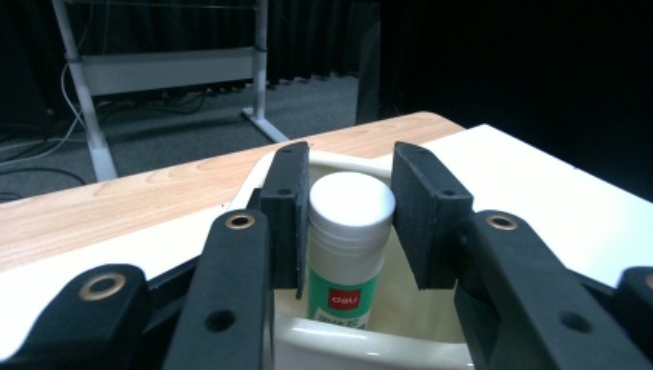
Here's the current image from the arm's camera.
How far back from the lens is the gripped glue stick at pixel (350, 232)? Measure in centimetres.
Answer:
9.6 centimetres
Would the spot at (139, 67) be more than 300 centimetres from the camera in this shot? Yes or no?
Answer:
no
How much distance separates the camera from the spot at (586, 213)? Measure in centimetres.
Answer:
32.9 centimetres
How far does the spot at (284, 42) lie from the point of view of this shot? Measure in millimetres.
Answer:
2233 millimetres
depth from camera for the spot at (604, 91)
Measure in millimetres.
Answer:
825 millimetres
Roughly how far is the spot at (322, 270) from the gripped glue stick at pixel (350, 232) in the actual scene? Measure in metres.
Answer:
0.017 metres
